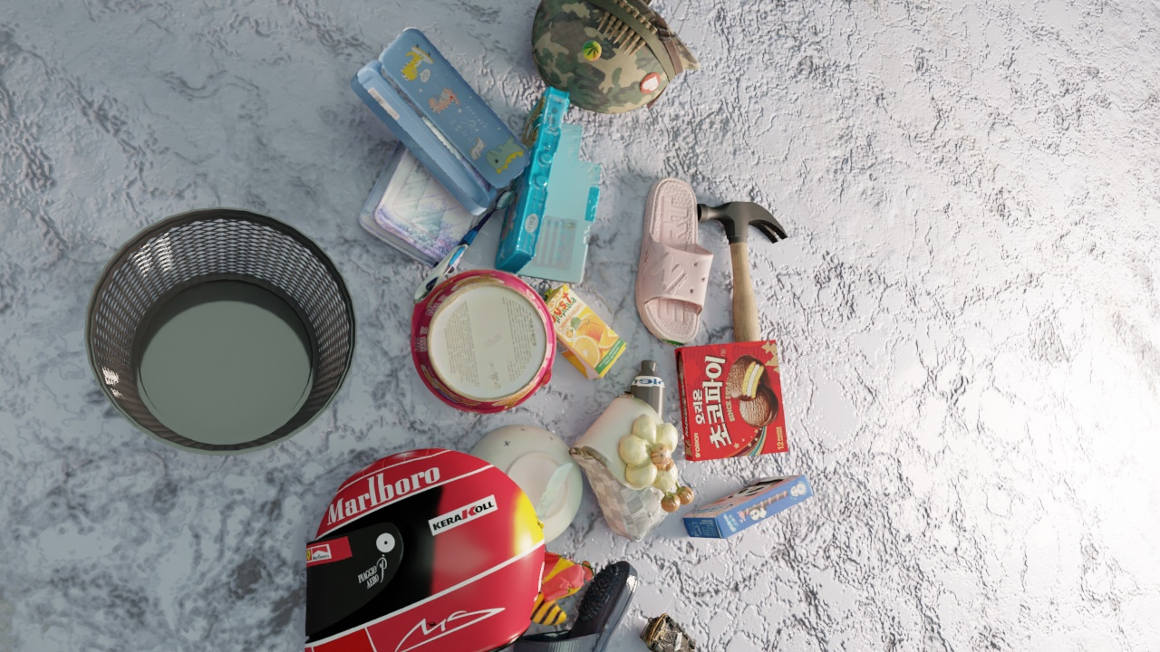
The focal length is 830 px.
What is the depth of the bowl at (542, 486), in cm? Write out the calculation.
Edges: (488, 432), (568, 526)
Real span ≈ 14.8 cm
Span in pixels = √((568 − 488)² + (526 − 432)²) = 123 px
Depth = focal length × real span ÷ span in pixels = 830 × 14.8 ÷ 123 = 99.9 cm
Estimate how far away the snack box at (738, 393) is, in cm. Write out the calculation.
Edges: (725, 343), (737, 456)
Real span ≈ 15.5 cm
Span in pixels = √((737 − 725)² + (456 − 343)²) = 114 px
Depth = focal length × real span ÷ span in pixels = 830 × 15.5 ÷ 114 = 112.9 cm
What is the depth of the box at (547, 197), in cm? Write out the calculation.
Edges: (567, 92), (528, 276)
Real span ≈ 24.2 cm
Span in pixels = √((567 − 528)² + (276 − 92)²) = 188 px
Depth = focal length × real span ÷ span in pixels = 830 × 24.2 ÷ 188 = 106.8 cm
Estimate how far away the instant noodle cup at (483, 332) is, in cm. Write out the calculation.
Edges: (411, 341), (556, 341)
Real span ≈ 17.1 cm
Span in pixels = 556 − 411 = 145 px
Depth = focal length × real span ÷ span in pixels = 830 × 17.1 ÷ 145 = 97.9 cm
